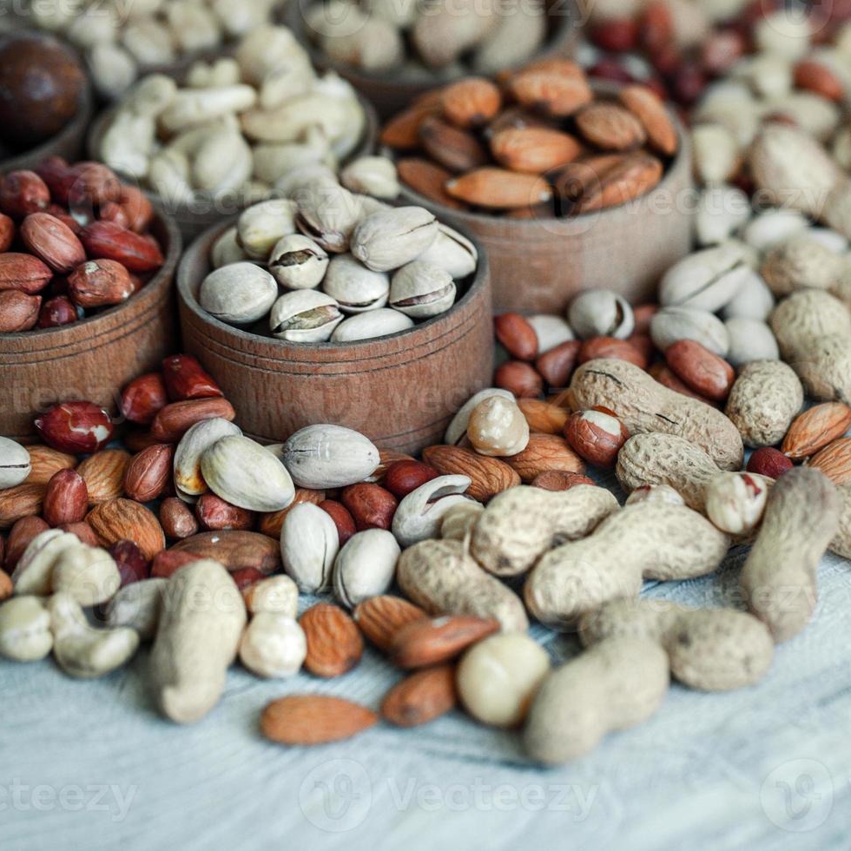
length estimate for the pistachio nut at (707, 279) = 2 cm
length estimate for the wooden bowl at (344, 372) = 6 cm
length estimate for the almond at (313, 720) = 2 cm
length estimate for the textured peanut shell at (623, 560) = 4 cm
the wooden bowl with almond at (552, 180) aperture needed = 7 cm
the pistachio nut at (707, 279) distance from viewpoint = 40 cm
